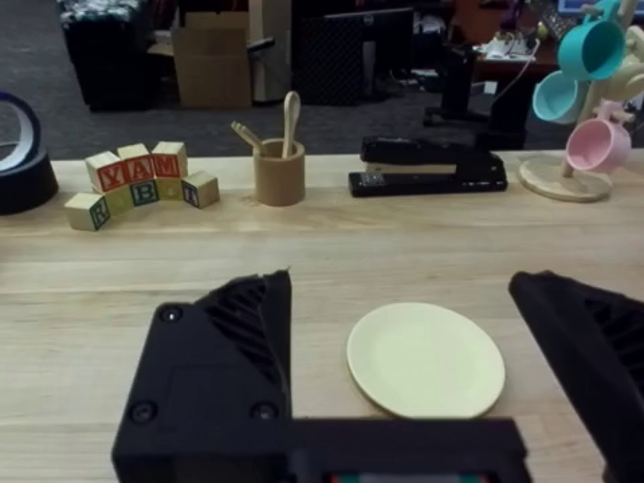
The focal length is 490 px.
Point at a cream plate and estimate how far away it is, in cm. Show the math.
Location: (424, 357)
Opposite edges: (347, 358), (501, 362)
Apparent size = sqrt((501 - 347)^2 + (362 - 358)^2) = 154 px
True size: about 11.4 cm
Depth = focal length * true size / apparent size = 490 * 11.4 / 154 = 36.3 cm
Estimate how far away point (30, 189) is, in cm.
55.7
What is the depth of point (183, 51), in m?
2.976
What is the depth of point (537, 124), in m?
2.741
